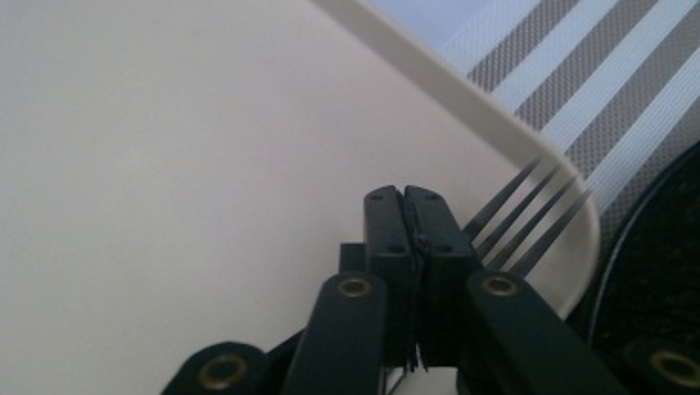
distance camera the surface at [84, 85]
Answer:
The depth is 15.9 centimetres.
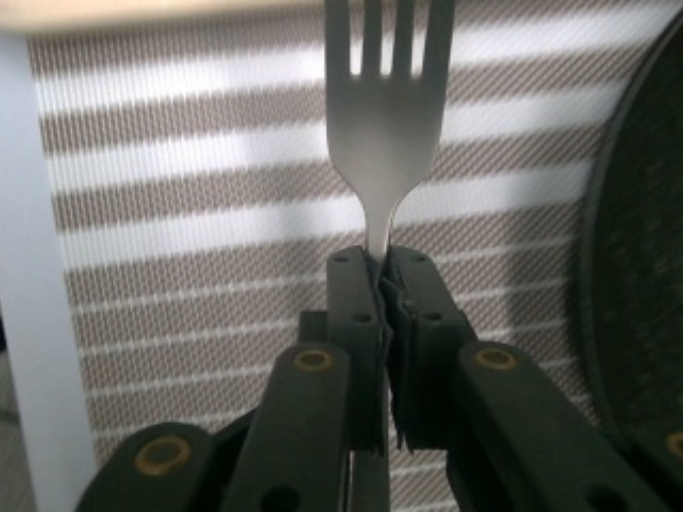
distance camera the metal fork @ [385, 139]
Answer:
The depth is 10.0 centimetres.
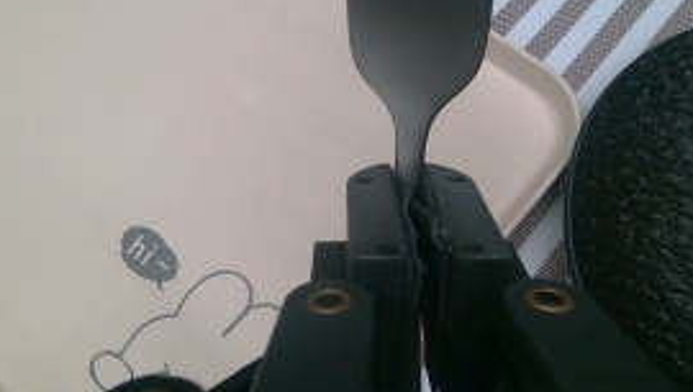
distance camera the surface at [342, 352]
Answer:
The depth is 6.3 centimetres.
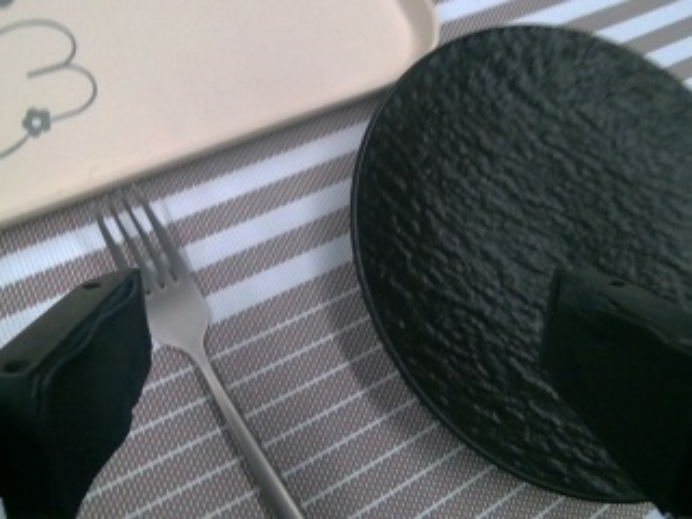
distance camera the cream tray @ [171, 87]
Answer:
The depth is 19.8 centimetres.
